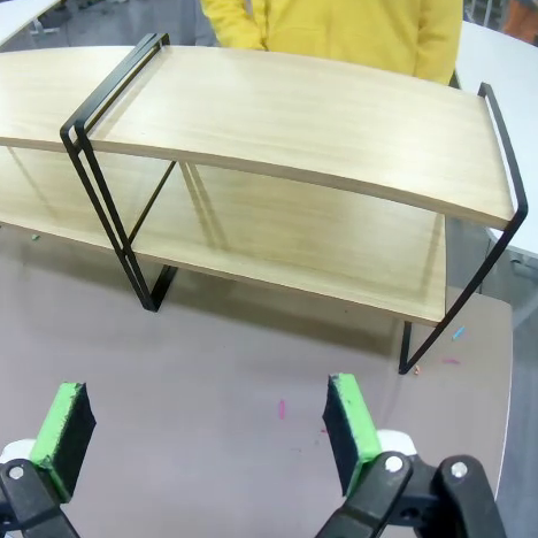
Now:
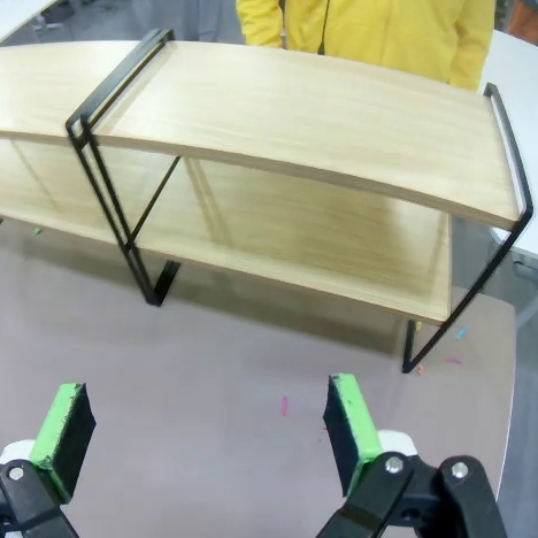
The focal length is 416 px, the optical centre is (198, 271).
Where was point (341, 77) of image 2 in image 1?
[334, 80]
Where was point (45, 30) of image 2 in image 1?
[42, 35]
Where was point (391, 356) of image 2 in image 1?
[388, 358]
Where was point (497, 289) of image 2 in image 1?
[494, 288]
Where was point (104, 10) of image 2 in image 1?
[100, 15]
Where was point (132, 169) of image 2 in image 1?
[128, 174]
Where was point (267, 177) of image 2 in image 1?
[262, 181]
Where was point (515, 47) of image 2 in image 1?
[509, 46]
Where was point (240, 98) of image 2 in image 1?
[234, 102]
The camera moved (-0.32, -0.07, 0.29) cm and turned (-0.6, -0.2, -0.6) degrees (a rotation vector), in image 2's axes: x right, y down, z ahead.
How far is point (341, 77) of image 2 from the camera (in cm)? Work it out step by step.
In image 1: (334, 80)
Lens distortion: too large to triangulate
Depth ≈ 38.1 cm
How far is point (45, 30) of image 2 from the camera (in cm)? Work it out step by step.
In image 1: (42, 35)
Lens distortion: too large to triangulate
Depth ≈ 341.8 cm
